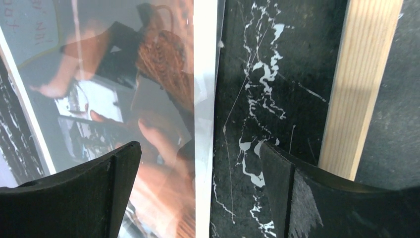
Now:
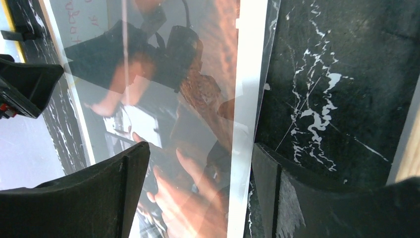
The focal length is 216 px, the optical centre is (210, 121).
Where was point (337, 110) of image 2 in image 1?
[283, 59]
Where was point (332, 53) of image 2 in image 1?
[275, 4]
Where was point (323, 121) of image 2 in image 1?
[272, 71]
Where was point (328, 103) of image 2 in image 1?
[275, 53]
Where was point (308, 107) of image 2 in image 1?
[259, 60]
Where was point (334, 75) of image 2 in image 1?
[278, 26]
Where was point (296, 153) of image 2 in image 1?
[251, 107]
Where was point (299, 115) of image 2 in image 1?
[251, 68]
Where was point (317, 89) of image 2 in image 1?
[265, 41]
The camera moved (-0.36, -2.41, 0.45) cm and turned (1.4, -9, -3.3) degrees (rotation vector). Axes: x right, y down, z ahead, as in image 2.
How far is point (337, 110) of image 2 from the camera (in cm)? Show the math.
Same point in image 1: (283, 59)
Lens distortion: small
With the camera's turn undone = (283, 59) rotated by (-1.4, 9, 3.3) degrees = (326, 66)
Shift in y = 66 - 110 = -44 px
Pixels from centre = 66 - 121 = -55 px
Depth = (focal length * move down - pixels from centre * move ahead) / shift = (216 * (-2.41) - (-55) * 0.45) / (-44) = (-520.56 - (-24.75)) / (-44) = -495.81 / (-44) = 11.3 cm
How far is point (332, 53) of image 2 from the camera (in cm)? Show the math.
Same point in image 1: (275, 4)
Lens distortion: small
With the camera's turn undone = (275, 4) rotated by (-1.4, 9, 3.3) degrees = (320, 9)
Shift in y = 9 - 53 = -44 px
Pixels from centre = 9 - 121 = -112 px
Depth = (focal length * move down - pixels from centre * move ahead) / shift = (216 * (-2.41) - (-112) * 0.45) / (-44) = (-520.56 - (-50.4)) / (-44) = -470.16 / (-44) = 10.7 cm
